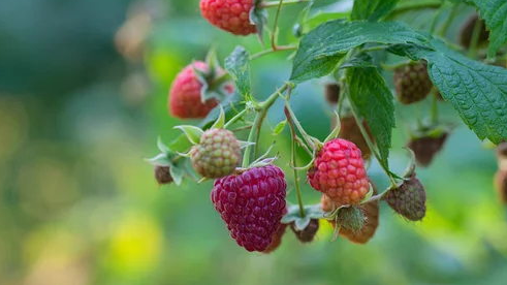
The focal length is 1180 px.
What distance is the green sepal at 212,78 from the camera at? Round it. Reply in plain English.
Looking through the camera, the green sepal at 212,78 is about 14 inches away.
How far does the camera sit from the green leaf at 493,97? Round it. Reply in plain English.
The distance from the camera to the green leaf at 493,97 is 12 inches.
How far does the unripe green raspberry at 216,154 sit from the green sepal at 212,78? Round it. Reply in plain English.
Between the green sepal at 212,78 and the unripe green raspberry at 216,154, the distance is 3 inches.
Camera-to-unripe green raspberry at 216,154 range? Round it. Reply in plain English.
From the lens, the unripe green raspberry at 216,154 is about 11 inches away.
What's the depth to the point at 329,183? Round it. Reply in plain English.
From where the picture was taken, the point at 329,183 is about 12 inches away.
